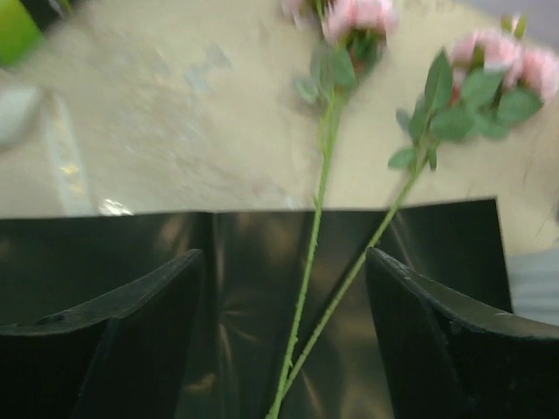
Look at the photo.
Which direction, right or left, would a robot push the thin green stem at (330, 118) to get it to the pink rose at (540, 74)?
Answer:
right
Would the gripper fingertips overshoot the thin green stem at (330, 118) given a forward move of 0.4 m? Reply YES or NO.
Answer:
YES
